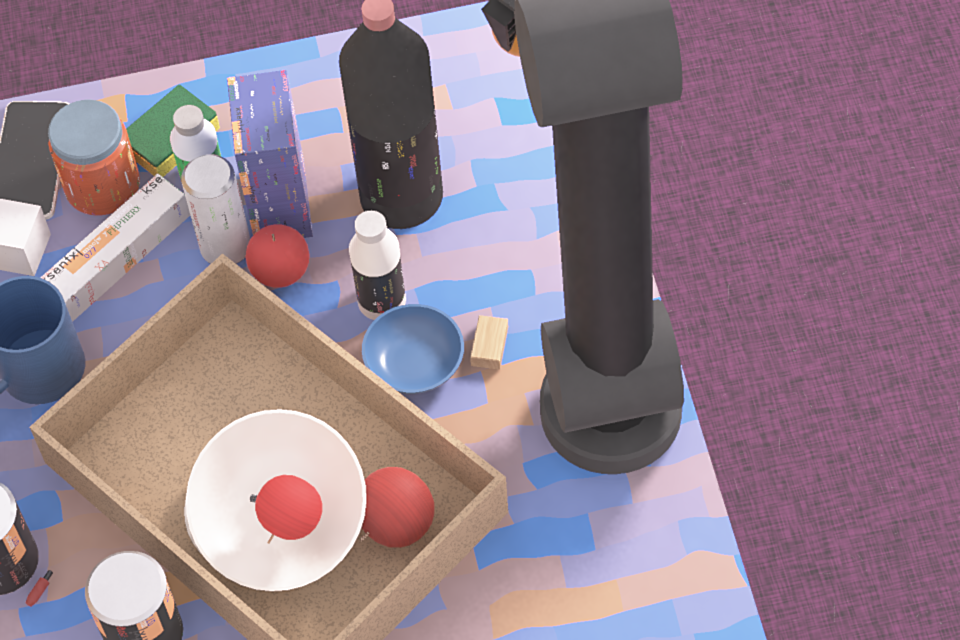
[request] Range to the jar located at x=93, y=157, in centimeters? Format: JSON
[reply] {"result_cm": 236}
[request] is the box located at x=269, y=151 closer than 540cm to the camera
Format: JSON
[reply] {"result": true}
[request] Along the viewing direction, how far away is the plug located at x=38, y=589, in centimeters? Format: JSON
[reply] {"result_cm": 222}
